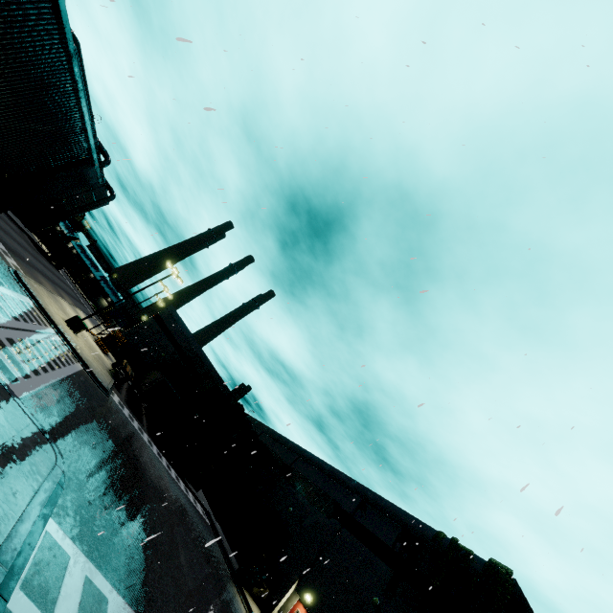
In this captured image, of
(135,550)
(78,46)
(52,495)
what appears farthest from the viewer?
(78,46)

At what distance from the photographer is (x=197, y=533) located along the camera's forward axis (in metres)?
20.6

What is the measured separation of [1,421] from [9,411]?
787 millimetres

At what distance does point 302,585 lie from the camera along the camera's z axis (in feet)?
69.1

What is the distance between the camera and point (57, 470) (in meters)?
8.27

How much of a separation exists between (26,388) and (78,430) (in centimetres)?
300

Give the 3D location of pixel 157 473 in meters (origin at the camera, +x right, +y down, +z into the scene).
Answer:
(-10.39, 11.66, 21.38)

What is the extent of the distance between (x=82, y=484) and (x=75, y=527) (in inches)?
92.7

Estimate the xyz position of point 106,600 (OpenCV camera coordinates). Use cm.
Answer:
(-464, 682, 712)

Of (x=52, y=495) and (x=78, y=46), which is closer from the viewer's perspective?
(x=52, y=495)

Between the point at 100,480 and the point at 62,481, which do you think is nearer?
the point at 62,481

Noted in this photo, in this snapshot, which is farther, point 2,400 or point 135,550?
point 135,550

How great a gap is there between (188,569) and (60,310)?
24.9m

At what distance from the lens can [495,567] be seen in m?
16.2

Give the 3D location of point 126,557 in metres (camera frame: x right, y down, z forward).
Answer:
(-5.47, 7.66, 9.34)

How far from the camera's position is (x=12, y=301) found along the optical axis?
54.5 ft

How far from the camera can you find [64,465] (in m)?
9.58

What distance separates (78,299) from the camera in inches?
2411

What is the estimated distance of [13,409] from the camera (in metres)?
8.33

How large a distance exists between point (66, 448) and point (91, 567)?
15.1ft

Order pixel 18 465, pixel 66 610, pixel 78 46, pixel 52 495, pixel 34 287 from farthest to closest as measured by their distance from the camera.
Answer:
pixel 78 46
pixel 34 287
pixel 52 495
pixel 18 465
pixel 66 610

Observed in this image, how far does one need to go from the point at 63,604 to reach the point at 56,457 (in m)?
4.04

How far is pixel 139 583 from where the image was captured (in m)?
9.00
